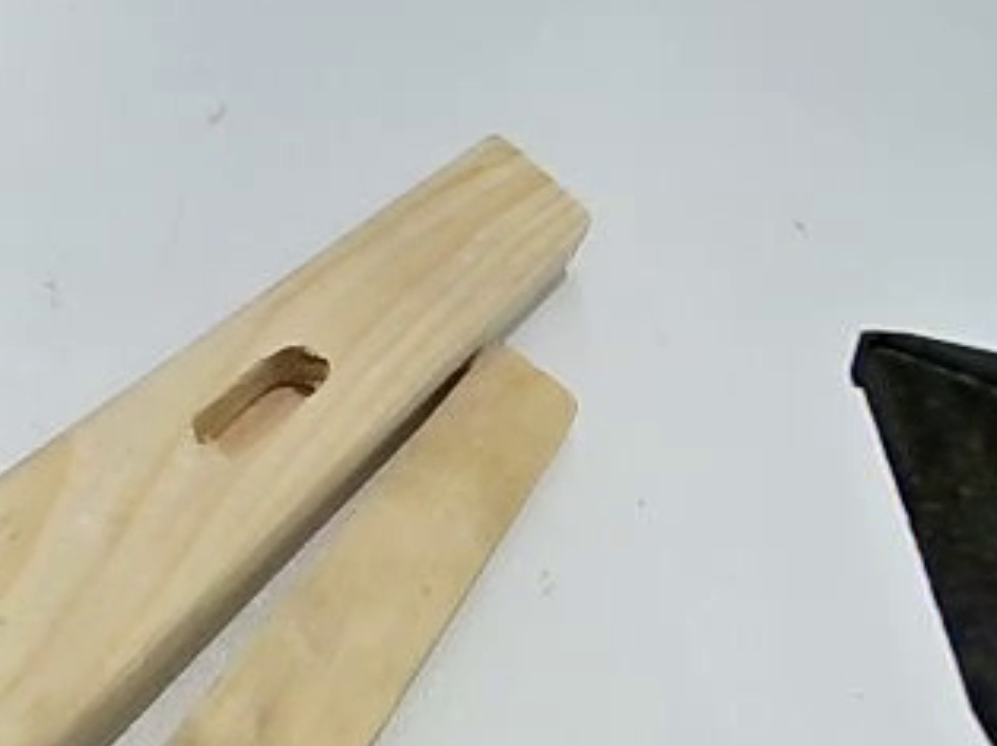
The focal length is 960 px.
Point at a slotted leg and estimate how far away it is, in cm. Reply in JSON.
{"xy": [185, 509], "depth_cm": 15.9}
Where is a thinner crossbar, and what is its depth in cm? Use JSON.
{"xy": [344, 633], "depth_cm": 16.4}
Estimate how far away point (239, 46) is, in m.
0.27
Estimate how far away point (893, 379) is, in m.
0.09
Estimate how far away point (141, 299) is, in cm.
20.3
